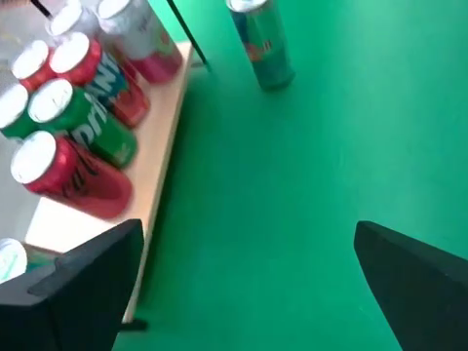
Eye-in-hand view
**Give me the range from the camera to the white-red can at (x=133, y=27). In meters, please. No need to be exact. Leave out the unit.**
0.37

**Give me the range from the camera to the green can at (x=67, y=111). In meters, please. No need to be exact. Leave out the unit.**
0.32

**Give me the range from the camera to the red can at (x=57, y=169). In meters, please. No need to be exact. Leave out the unit.**
0.30

**How far left or right of the fingertips is the red can at (x=57, y=169)? In meters, please. No need to be exact.**
left: 0.17

**Could you tell me how far to the left or right the white-red can at (x=133, y=27) is from the fingers? In meters, please. No need to be exact.**
left: 0.12

**Lining up with the green can at (x=67, y=111) — what's the left/right and up/down move for the gripper? In meters, please. No need to be exact.**
left: 0.17, then up: 0.01

